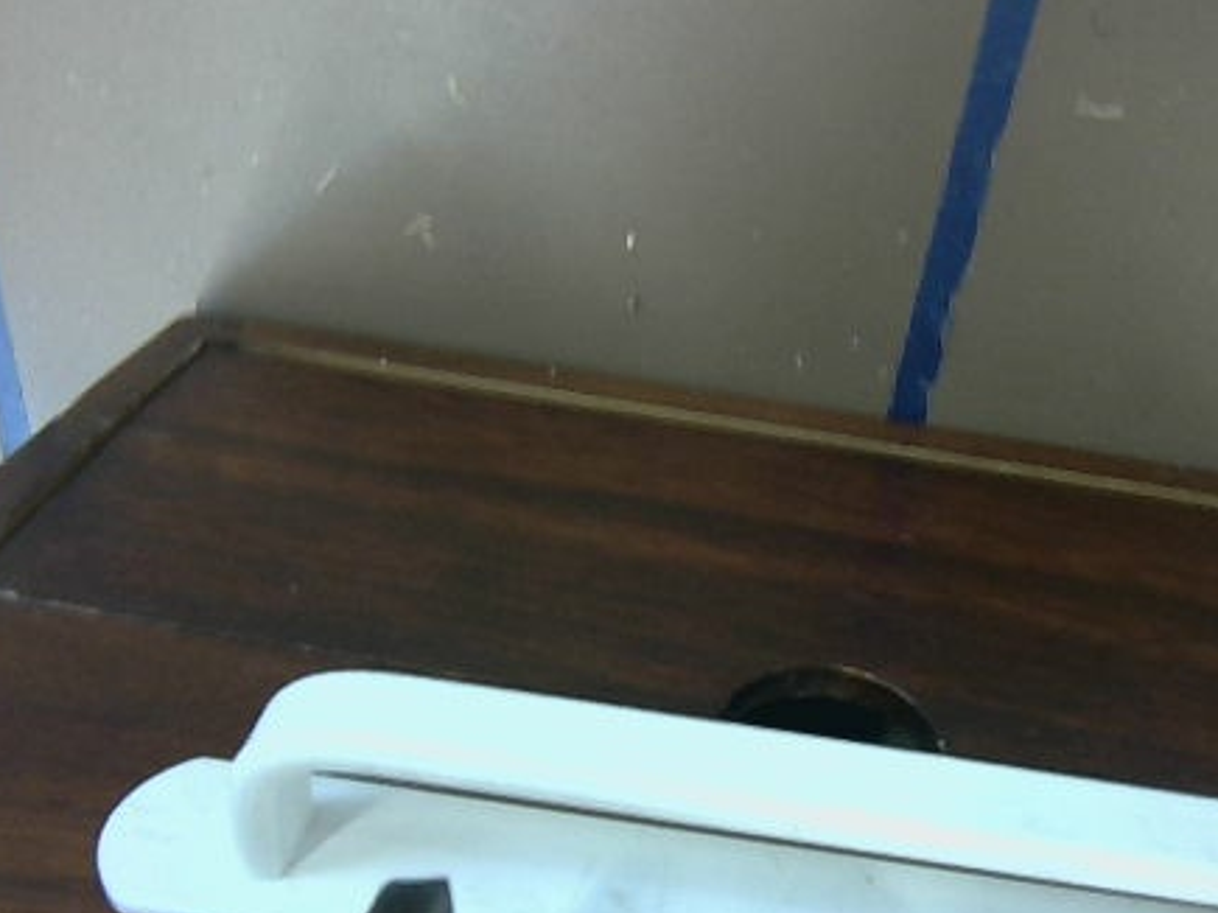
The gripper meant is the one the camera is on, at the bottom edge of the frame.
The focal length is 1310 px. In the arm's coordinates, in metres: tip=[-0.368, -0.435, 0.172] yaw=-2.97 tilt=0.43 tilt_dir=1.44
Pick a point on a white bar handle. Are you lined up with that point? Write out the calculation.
White bar handle: pixel (816, 802)
Where the gripper would land: (857, 796)
Error right in the picture ≈ -0.005 m
Error up in the picture ≈ -0.001 m
Picture right, in the arm's axes = (cos(yaw), sin(yaw)) = (cos(-2.97), sin(-2.97)) = (-0.985, -0.171)
Picture up, in the arm's axes = (-sin(yaw), cos(yaw)) = (0.171, -0.985)
Move = error right × picture right + error up × picture up = -0.005 × (-0.985, -0.171) + (-0.001) × (0.171, -0.985) = (0.005, 0.002) m
New position = tip + move = (-0.368, -0.435) + (0.005, 0.002) = (-0.363, -0.433) m
Length of the move = √(0.005² + 0.002²) = 0.005 m
Lined up (within 0.02 m)? 0.005 < 0.02, so yes
